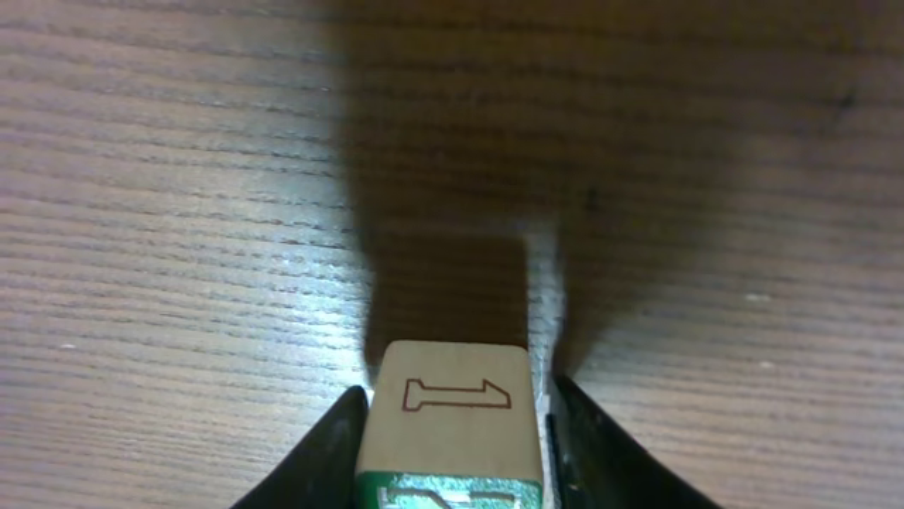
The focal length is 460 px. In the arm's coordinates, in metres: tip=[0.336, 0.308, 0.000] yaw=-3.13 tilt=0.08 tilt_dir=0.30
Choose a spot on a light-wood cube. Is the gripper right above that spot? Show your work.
Light-wood cube: pixel (449, 446)
Where the gripper would land: (449, 392)
Gap right in the image ≈ 0.002 m
Gap up in the image ≈ 0.010 m (as if seen from straight overhead; perspective puts the point's pixel below the landing spot)
Image right, in the arm's axes = (cos(yaw), sin(yaw)) = (cos(-3.13), sin(-3.13)) = (-1.000, -0.012)
Image up, in the arm's axes = (-sin(yaw), cos(yaw)) = (0.012, -1.000)
Move = gap right × image right + gap up × image up = 0.002 × (-1.000, -0.012) + 0.010 × (0.012, -1.000) = (-0.002, -0.010) m
Goal = tip + move = (0.336, 0.308) + (-0.002, -0.010) = (0.334, 0.298) m
Length of the move = √((-0.002)² + (-0.010)²) = 0.010 m
Lined up (within 0.02 m)? 0.010 < 0.02, so yes
